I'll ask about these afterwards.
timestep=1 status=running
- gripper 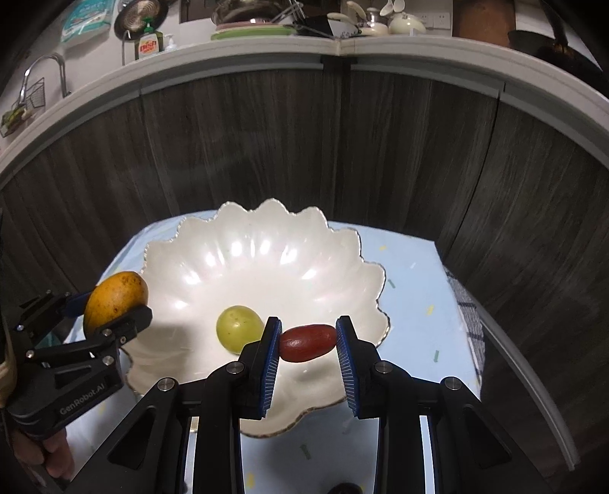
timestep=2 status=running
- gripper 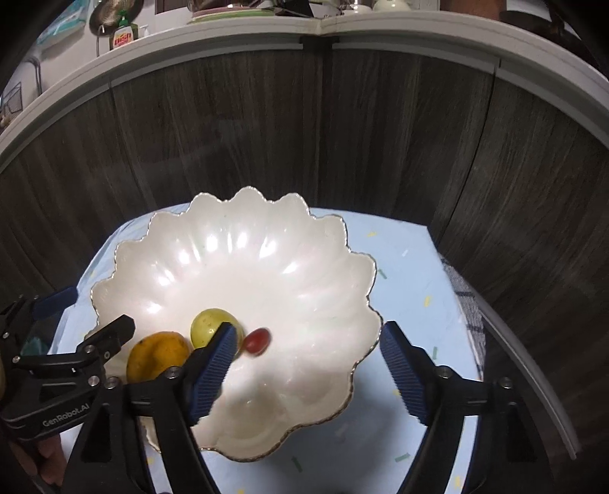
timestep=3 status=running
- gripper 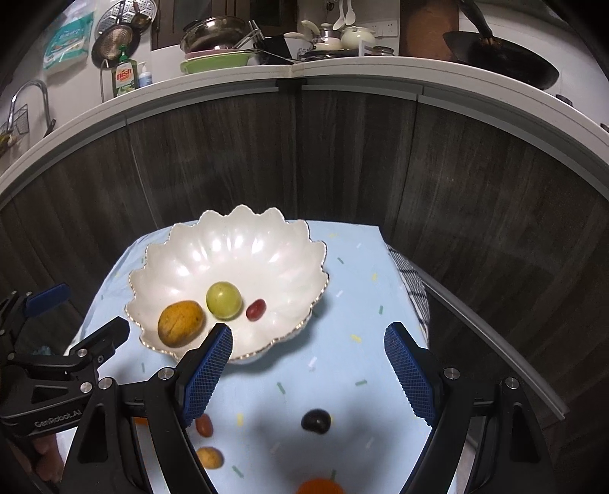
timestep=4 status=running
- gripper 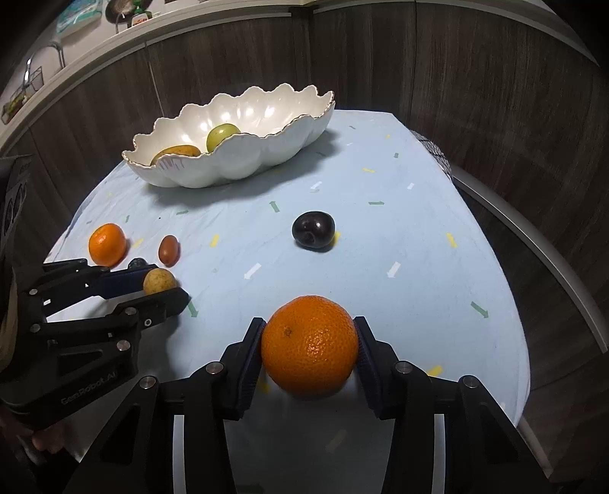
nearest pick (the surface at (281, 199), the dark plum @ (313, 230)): dark plum @ (313, 230)
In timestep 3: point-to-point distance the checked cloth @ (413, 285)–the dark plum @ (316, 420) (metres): 0.250
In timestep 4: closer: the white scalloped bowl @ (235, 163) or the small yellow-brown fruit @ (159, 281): small yellow-brown fruit
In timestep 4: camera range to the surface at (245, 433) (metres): 0.092
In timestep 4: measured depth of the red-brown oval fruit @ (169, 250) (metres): 0.165
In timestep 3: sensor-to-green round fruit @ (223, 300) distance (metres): 0.277
